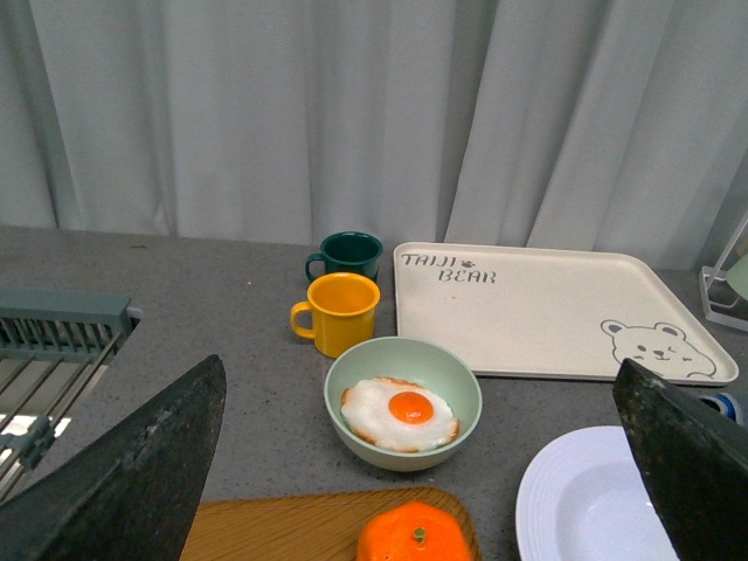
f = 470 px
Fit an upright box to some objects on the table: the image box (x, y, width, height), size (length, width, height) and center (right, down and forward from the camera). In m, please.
green bowl: [324, 337, 159, 135]; [0.135, 0.131, 0.054]; [0.024, 0.119, 0.418] m

